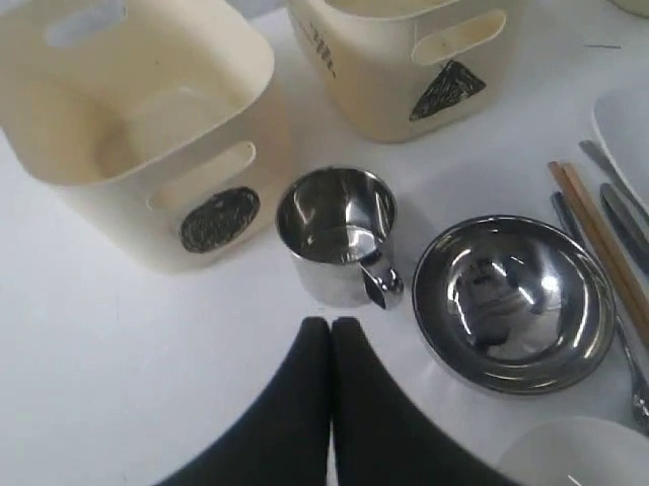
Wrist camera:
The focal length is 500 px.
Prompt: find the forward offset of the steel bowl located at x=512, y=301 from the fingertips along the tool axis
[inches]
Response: 7.3

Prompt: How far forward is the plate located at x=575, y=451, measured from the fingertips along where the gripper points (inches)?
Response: 4.6

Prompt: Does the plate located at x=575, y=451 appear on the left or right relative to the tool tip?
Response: right

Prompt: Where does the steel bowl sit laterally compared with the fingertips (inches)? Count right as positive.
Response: 4.7

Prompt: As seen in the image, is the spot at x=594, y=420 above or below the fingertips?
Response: below

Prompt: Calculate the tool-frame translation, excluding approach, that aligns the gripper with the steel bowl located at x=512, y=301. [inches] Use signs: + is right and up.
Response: 4.7, -3.6

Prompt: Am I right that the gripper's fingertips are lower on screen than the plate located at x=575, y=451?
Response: no

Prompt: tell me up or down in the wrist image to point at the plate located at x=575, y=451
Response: down

